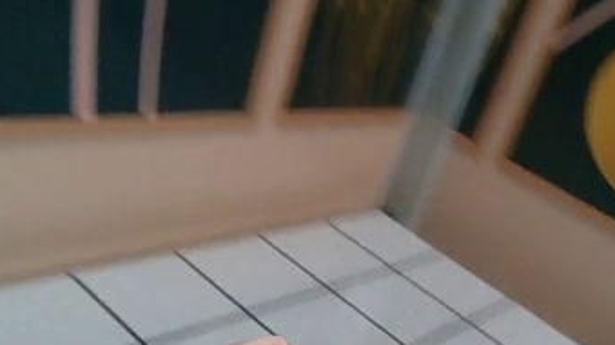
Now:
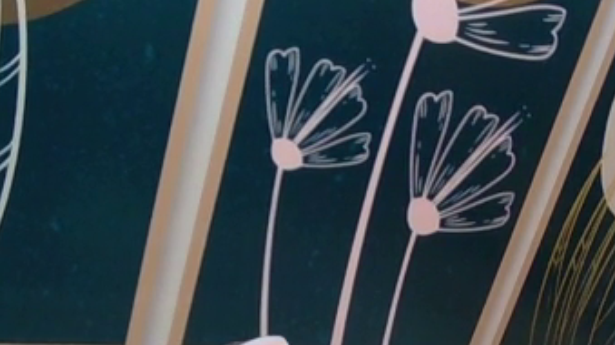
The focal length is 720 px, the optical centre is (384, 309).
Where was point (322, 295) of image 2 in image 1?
[53, 47]
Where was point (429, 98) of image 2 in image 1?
out of view
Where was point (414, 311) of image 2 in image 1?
[182, 68]
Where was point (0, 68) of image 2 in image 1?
out of view
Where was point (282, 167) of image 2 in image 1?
out of view
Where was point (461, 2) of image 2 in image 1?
out of view
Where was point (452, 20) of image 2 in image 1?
out of view
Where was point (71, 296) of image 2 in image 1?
out of view
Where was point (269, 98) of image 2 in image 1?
out of view
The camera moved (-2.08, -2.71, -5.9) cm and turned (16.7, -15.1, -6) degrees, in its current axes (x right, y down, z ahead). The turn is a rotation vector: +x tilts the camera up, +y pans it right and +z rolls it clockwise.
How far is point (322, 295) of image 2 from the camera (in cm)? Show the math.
Same point in image 1: (53, 47)
Lens distortion: small
Corrected for the turn = (53, 47) rotated by (-16.7, 15.1, 6) degrees = (290, 259)
Disparity in y = 259 − 295 = -36 px
Pixels from centre = 259 − 309 = -50 px
Depth = (focal length × move down − pixels from centre × move ahead) ÷ disparity = (720 × (-2.71) − (-50) × (-5.9)) ÷ (-36) = (-1951.2 − 295) ÷ (-36) = -2246.2 ÷ (-36) = 62.4 cm
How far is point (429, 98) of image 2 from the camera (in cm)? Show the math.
Same point in image 1: out of view, so can't triangulate
Depth ≈ 58.3 cm
